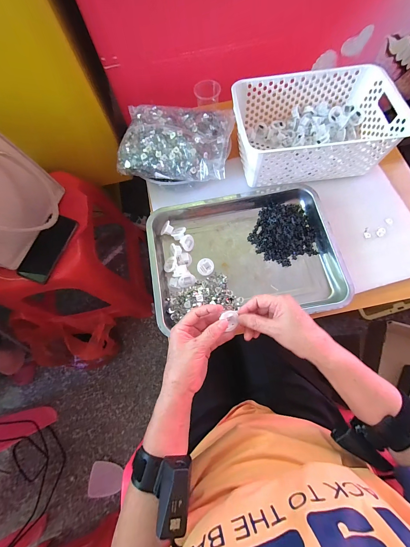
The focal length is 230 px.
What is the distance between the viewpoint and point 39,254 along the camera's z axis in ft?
2.02

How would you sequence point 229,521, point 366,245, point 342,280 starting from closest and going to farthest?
point 229,521 → point 342,280 → point 366,245

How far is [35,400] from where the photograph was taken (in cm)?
106.6

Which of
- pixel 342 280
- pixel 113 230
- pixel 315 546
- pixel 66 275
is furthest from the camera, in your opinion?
pixel 113 230

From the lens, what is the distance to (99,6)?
43.1 cm

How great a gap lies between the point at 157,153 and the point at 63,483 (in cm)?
122.5

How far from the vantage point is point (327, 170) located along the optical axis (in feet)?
1.61

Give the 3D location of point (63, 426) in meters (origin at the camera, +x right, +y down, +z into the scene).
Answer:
(-0.594, 0.637, 0.979)

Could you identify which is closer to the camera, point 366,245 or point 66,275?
point 366,245

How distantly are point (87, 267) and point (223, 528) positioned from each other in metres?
0.61

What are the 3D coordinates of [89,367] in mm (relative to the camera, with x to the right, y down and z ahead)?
(-508, 411, 1020)

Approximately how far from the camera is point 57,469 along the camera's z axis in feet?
2.97

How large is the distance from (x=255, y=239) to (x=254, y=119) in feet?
1.05

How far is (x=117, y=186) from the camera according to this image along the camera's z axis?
3.913 feet

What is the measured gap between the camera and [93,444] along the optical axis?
3.052 feet

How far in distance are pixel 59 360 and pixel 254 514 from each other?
109.4 cm

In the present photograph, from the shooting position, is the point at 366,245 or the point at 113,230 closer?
the point at 366,245

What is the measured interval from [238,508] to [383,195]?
2.012ft

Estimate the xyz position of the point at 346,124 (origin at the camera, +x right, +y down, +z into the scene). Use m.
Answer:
(0.337, -0.356, 0.529)

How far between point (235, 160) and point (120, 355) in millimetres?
902

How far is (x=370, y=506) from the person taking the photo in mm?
226

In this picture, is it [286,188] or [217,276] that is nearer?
[217,276]

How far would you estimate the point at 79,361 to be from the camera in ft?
3.31
